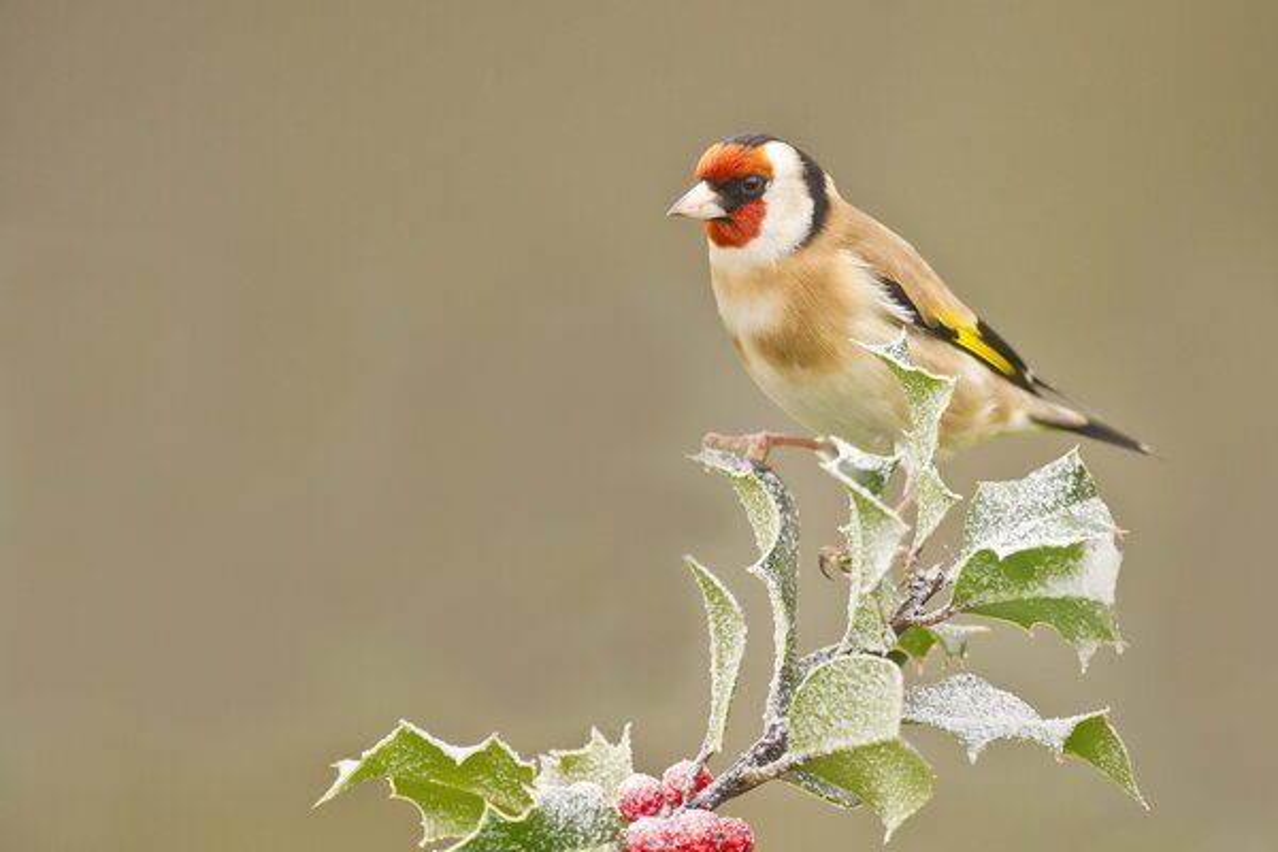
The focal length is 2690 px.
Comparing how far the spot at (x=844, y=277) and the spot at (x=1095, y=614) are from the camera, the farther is the spot at (x=844, y=277).
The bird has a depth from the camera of 629 millimeters.
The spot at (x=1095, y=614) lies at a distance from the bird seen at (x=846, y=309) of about 293 millimeters.
